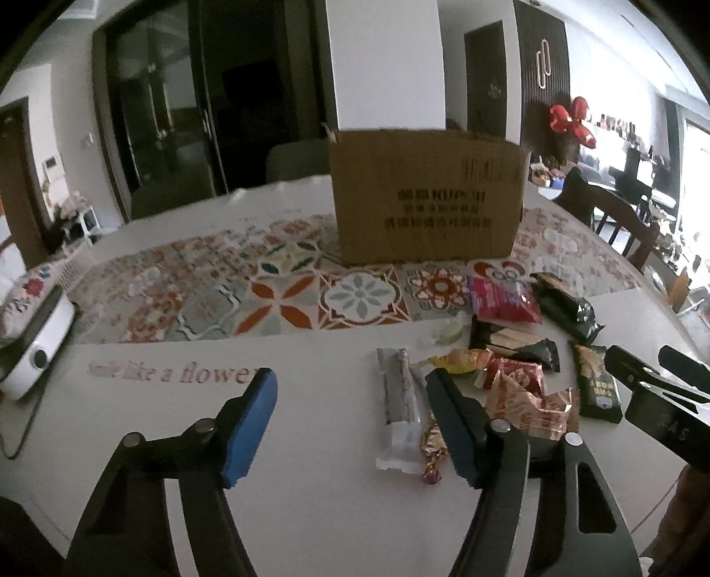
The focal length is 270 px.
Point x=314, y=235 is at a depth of 409 mm.
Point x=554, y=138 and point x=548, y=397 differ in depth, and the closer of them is point x=548, y=397.
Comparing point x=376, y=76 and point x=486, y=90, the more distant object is point x=486, y=90.
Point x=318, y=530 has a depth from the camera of 121 mm.
